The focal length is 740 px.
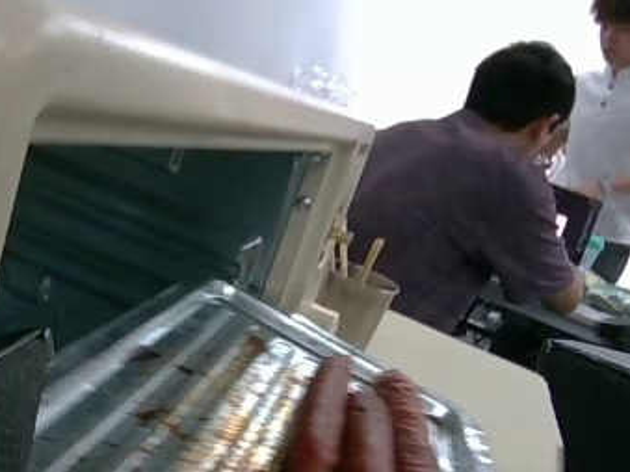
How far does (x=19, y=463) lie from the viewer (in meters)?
0.083

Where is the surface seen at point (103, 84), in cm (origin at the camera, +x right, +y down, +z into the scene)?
(-3.2, -2.3, 10.9)

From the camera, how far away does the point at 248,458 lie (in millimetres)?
223

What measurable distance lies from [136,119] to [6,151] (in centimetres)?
3.6

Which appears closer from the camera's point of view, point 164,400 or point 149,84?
point 149,84

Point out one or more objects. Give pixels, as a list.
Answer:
- people [525, 181]

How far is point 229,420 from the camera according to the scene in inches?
9.37

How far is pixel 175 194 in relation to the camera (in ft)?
1.160

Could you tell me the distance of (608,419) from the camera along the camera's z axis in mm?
87

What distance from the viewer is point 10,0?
0.313 ft

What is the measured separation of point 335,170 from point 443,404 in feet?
0.424

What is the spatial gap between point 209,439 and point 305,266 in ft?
0.583

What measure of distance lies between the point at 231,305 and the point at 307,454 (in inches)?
4.91

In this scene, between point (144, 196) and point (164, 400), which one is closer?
point (164, 400)

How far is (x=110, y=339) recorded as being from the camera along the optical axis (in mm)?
252

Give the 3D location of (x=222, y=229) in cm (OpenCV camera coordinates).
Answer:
(-4.7, -0.3, 36.6)

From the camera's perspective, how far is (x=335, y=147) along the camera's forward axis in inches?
14.70

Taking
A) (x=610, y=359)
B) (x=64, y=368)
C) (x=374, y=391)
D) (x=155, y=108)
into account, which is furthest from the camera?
(x=374, y=391)
